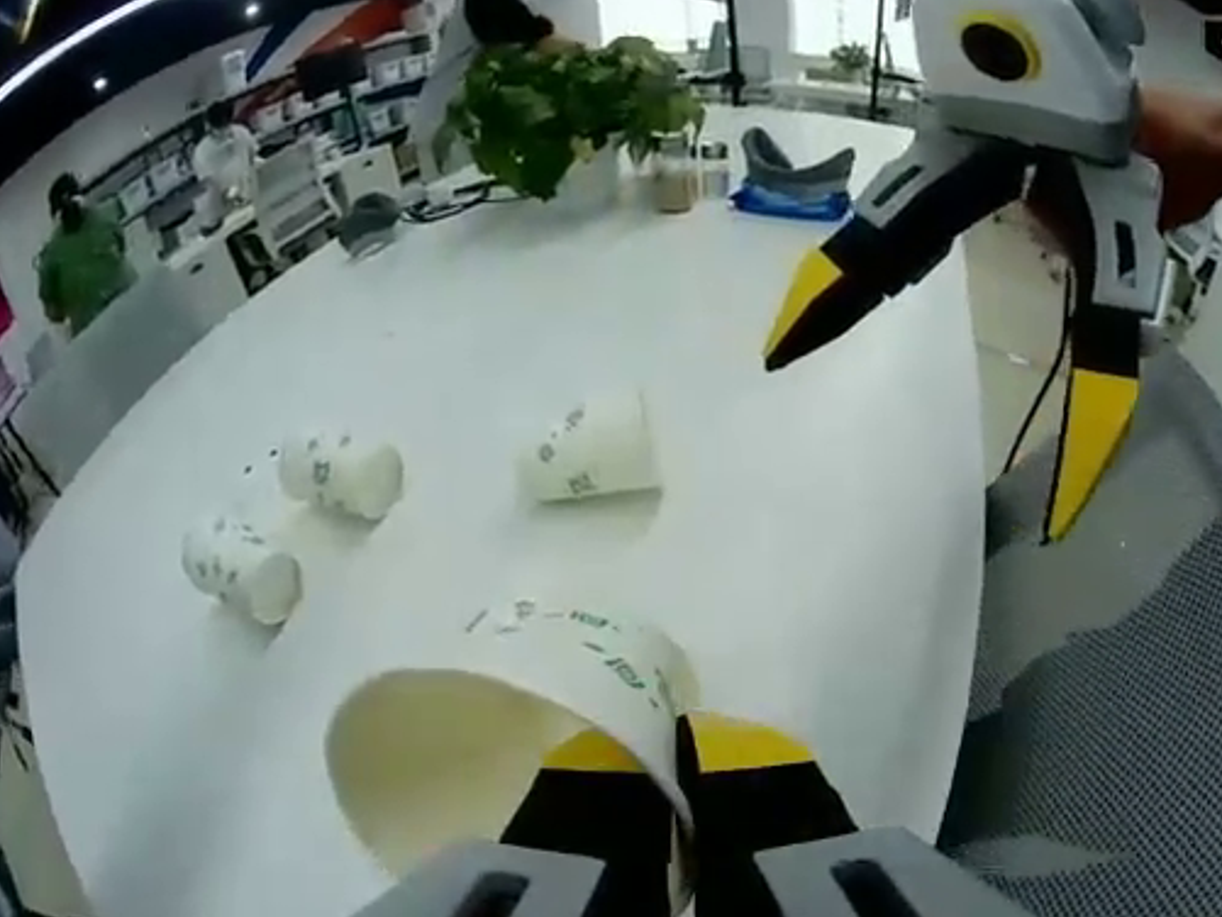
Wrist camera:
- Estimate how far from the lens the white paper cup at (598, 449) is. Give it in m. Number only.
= 0.302
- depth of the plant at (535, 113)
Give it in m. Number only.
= 0.530
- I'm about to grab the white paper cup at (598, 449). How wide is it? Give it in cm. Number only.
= 5.5
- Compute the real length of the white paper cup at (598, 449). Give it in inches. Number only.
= 3.2
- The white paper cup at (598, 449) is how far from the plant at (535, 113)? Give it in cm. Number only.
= 51.8
